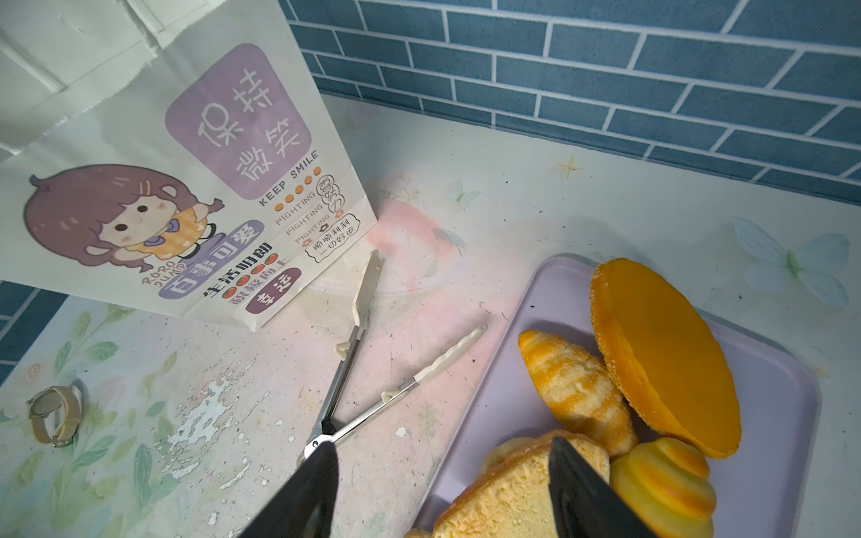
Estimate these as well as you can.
If you were moving the croissant instead, would you move it left or right, as the camera sees it, to put it dead centre?

Left.

Scanning the photo from its right edge to its left, does the centre come after or before the croissant?

After.

Is 'go right' good advice for getting the gripper to the triangle, judging by the camera view?

Yes.

Quick one, camera's view: which side of the triangle is closer to the gripper, right or left?

Left.

